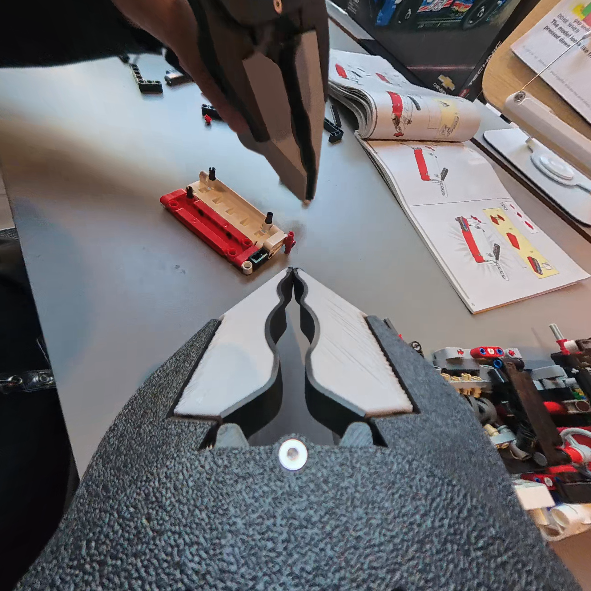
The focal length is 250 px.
Between the spot at x=7, y=358 and the spot at x=426, y=427, the nearer to the camera turns out to be the spot at x=426, y=427.
The spot at x=476, y=5 appears at a camera distance of 388mm.
From the camera's viewpoint, the farther of the spot at x=94, y=39 and the spot at x=556, y=536 is the spot at x=94, y=39.
Looking through the camera, the spot at x=460, y=60 is about 425mm away.
The distance separating the spot at x=7, y=358 and the spot at x=460, y=60 is roughly 685mm.
